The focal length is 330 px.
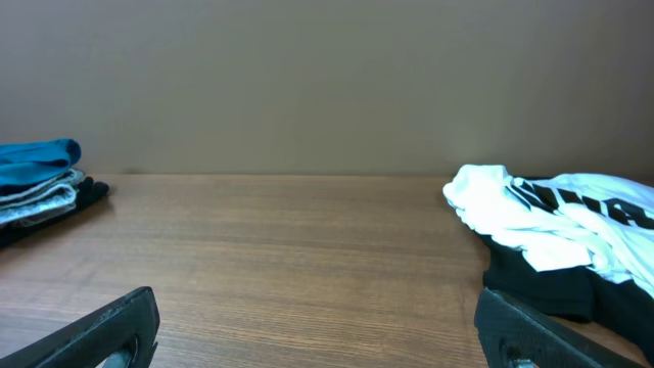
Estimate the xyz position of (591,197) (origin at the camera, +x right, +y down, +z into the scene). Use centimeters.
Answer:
(38.8, 2.2, 47.7)

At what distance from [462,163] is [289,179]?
317mm

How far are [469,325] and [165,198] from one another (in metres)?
0.524

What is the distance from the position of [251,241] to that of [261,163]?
0.240 metres

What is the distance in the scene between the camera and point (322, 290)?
36.0 centimetres

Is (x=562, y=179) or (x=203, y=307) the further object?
(x=562, y=179)

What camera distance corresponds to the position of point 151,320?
91 millimetres

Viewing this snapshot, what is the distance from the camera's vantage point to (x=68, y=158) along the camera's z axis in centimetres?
53.7

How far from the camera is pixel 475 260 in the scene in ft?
1.273

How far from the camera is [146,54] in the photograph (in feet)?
1.968

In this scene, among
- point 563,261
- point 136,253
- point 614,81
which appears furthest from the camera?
point 614,81

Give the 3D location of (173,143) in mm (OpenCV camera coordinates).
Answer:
(-309, -80, 677)

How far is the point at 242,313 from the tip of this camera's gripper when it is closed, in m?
0.276

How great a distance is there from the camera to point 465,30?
1.622ft

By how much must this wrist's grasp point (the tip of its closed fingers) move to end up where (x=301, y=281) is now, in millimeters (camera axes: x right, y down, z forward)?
(-25, 77, 281)

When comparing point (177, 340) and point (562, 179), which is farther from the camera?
point (562, 179)

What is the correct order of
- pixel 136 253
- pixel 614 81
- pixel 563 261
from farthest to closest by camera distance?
pixel 614 81 > pixel 136 253 > pixel 563 261

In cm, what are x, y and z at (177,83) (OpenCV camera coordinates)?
(-27.3, -18.5, 61.5)

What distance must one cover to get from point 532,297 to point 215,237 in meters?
0.389

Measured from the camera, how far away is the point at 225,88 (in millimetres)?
603

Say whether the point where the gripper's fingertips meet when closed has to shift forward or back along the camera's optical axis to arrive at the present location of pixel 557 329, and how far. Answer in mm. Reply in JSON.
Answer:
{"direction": "back", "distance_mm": 27}

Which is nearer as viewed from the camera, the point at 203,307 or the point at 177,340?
the point at 177,340

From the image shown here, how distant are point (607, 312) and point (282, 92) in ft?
1.702

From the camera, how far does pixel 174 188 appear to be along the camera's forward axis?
2.089 ft

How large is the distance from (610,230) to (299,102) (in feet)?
1.525

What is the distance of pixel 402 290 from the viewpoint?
352 millimetres

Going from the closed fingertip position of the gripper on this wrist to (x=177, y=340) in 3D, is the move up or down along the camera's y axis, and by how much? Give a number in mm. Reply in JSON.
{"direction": "down", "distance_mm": 115}
